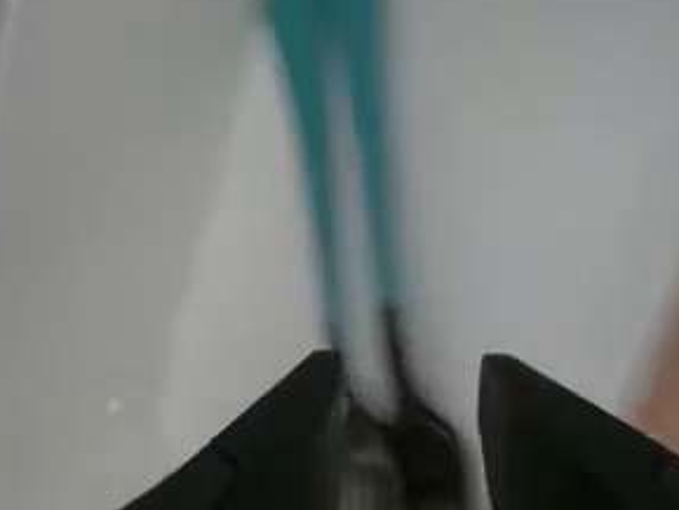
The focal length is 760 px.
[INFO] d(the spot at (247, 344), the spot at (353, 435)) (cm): 4.5
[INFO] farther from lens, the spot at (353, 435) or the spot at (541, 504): spot at (353, 435)
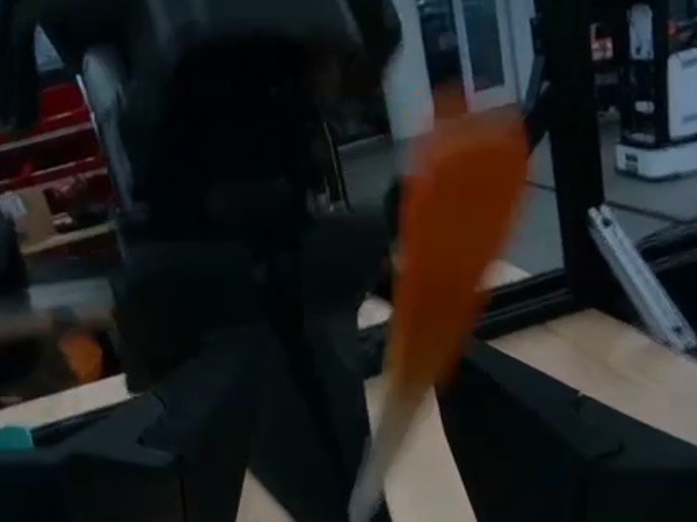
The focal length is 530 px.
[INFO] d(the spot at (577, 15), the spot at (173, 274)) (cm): 48.4
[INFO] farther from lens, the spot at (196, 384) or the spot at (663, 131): spot at (663, 131)
